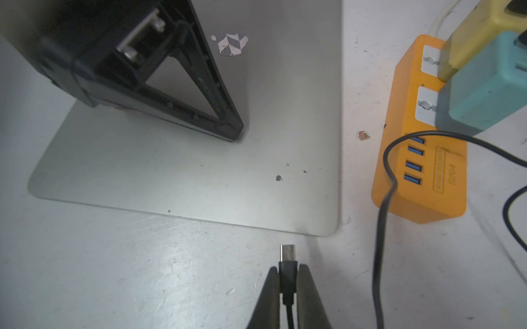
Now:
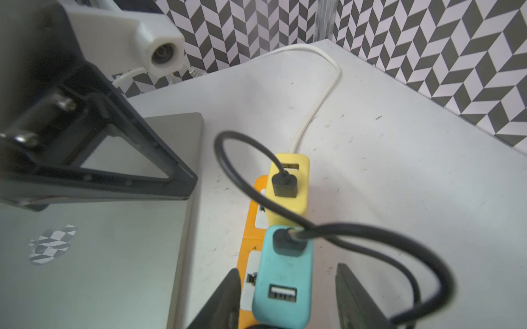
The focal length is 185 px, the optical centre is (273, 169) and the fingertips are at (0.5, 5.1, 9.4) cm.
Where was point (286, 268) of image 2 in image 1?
[525, 56]
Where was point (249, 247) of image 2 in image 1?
[418, 83]
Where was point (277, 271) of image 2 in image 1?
[520, 57]
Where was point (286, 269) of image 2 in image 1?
[525, 56]
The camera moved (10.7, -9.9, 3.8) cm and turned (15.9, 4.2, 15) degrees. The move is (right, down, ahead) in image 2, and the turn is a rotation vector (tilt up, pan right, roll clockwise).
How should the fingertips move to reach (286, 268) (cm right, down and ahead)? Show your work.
Match in image 1: (525, 56)
Lens distortion: small
Corrected for the turn = (525, 56) rotated by (-15.9, -4.2, -15) degrees = (436, 78)
Shift in y = 78 - 268 = -190 px
Pixels from centre = 78 - 169 = -91 px
Depth = (focal length * move down - pixels from centre * move ahead) / shift = (185 * (-9.9) - (-91) * 3.8) / (-190) = (-1831.5 - (-345.8)) / (-190) = -1485.7 / (-190) = 7.8 cm
Right of the camera ≈ 0.5 cm
Down from the camera ≈ 3.9 cm
From the fingertips = (right, down, depth) - fingertips = (0.5, 3.9, 7.8) - (0.5, 5.1, 9.4) = (0.0, -1.2, -1.6) cm
Would the fingertips close on that exact spot? no
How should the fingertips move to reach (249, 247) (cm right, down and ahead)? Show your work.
Match in image 1: (418, 83)
Lens distortion: small, but non-square pixels can throw off triangulation
Depth by eye ≈ 13.0 cm
Right of the camera ≈ -1.7 cm
Down from the camera ≈ 5.1 cm
From the fingertips = (right, down, depth) - fingertips = (-1.7, 5.1, 13.0) - (0.5, 5.1, 9.4) = (-2.2, 0.0, 3.6) cm
Would the fingertips close on that exact spot? no
